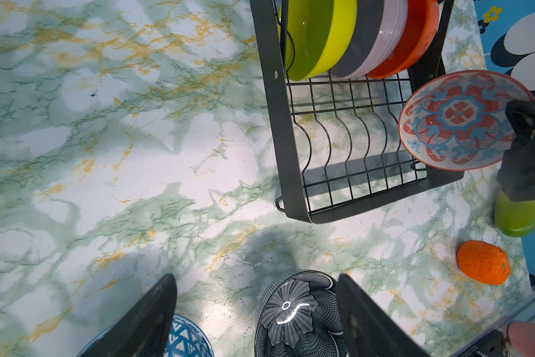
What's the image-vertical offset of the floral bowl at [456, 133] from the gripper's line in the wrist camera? Up: 0.8 centimetres.
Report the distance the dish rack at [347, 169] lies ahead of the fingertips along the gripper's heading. Approx. 22.5 centimetres.
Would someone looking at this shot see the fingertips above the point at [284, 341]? Yes.
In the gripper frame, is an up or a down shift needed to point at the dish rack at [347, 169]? Down.
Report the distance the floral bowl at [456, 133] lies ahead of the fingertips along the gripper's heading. Approx. 19.2 centimetres.
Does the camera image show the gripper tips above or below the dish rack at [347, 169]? Below.
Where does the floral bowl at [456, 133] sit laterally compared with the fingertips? Right: 26.4 centimetres.
